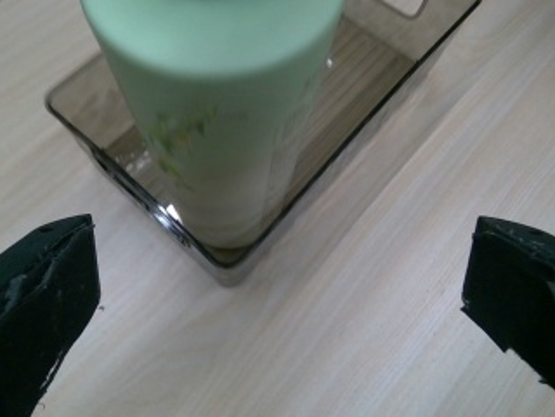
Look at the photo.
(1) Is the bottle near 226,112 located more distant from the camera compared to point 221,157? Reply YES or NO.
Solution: NO.
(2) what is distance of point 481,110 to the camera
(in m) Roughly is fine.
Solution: ~0.33 metres.
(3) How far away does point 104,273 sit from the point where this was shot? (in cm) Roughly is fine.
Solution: ~25 centimetres.
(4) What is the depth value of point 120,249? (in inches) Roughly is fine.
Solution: ~10 inches.
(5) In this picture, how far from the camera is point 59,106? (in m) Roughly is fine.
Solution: ~0.22 metres.
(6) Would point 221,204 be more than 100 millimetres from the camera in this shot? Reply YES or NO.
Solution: YES.
